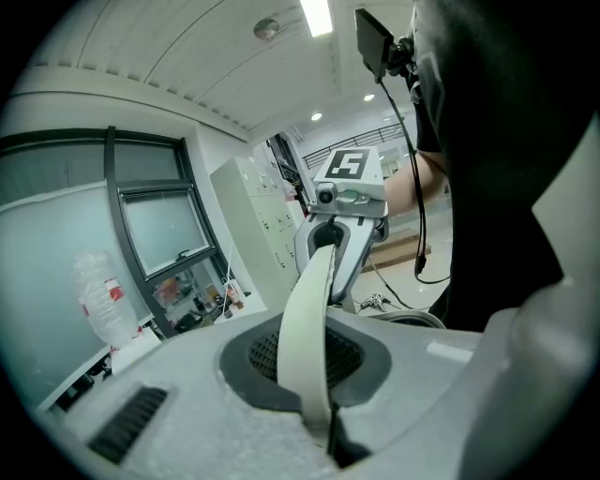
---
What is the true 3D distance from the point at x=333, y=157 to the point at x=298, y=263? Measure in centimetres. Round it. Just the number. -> 17
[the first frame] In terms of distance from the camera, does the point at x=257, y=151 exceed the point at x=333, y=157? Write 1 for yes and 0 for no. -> 1
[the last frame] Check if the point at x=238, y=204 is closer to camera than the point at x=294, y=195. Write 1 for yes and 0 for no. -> 1
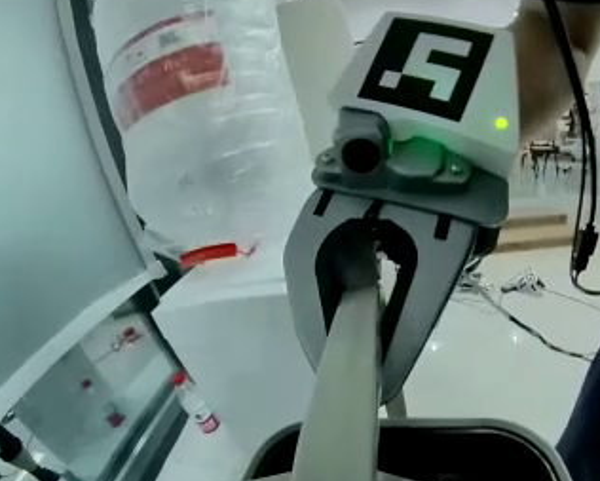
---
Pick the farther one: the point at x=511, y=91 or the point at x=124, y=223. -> point at x=124, y=223
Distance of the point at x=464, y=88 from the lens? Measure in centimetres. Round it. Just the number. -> 12
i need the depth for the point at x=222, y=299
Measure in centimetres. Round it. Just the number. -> 35
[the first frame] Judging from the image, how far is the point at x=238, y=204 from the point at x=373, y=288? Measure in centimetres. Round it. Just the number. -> 172
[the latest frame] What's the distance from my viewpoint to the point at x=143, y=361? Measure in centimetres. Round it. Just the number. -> 96
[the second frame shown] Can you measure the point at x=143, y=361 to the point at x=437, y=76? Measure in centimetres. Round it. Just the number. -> 118
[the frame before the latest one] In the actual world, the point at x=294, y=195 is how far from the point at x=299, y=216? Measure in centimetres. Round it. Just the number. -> 78
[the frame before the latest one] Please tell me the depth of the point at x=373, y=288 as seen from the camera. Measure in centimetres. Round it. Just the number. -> 146
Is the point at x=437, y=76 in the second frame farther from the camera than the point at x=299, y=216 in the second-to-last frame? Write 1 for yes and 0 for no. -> 0
